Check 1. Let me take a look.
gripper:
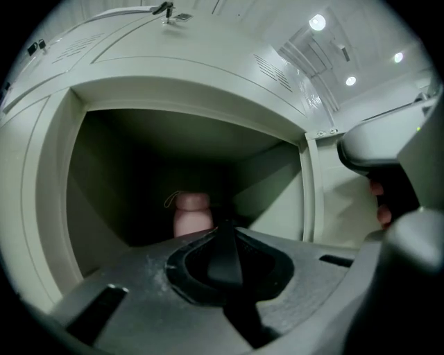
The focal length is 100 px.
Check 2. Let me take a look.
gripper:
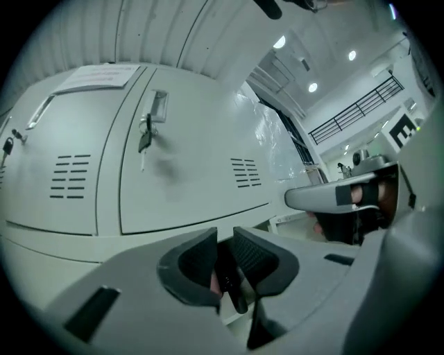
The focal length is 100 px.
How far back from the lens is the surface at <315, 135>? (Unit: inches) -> 149.7 inches
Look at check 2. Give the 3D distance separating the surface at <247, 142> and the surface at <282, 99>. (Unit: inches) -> 202.5 inches
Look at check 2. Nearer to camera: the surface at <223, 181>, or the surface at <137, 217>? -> the surface at <137, 217>
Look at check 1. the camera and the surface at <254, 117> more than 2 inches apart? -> yes
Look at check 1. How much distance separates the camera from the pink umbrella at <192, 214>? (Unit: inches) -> 6.2 inches
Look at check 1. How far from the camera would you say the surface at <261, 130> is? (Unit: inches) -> 4.0 inches
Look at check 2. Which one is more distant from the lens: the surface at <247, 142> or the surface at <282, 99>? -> the surface at <282, 99>
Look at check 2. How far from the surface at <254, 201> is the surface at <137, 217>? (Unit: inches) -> 7.2 inches
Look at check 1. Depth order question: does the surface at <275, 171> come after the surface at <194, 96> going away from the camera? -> yes
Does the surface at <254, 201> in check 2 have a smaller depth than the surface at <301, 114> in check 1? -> no
